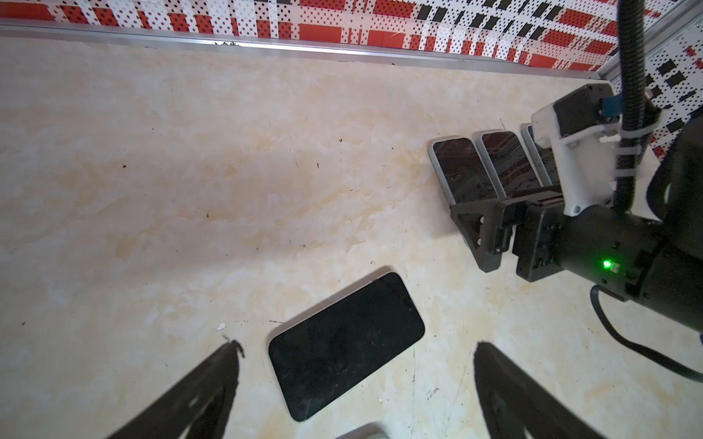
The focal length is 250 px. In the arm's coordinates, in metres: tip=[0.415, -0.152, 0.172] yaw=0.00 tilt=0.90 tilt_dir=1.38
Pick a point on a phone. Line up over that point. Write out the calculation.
Phone: at (338, 346)
Spot straight below the gripper: (316, 344)
Error right in the picture ≈ 0.021 m
Error up in the picture ≈ -0.002 m
Picture right, in the arm's axes = (cos(yaw), sin(yaw)) = (cos(0.00), sin(0.00)) = (1.000, 0.000)
Picture up, in the arm's axes = (-sin(yaw), cos(yaw)) = (0.000, 1.000)
Move = error right * picture right + error up * picture up = 0.021 * (1.000, 0.000) + (-0.002) * (0.000, 1.000) = (0.021, -0.002) m
New position = tip + move = (0.415, -0.152) + (0.021, -0.002) = (0.436, -0.154) m
Length of the move = sqrt(0.021^2 + (-0.002)^2) = 0.021 m
Already lined up (within 0.02 m)? 0.021 >= 0.02, so no
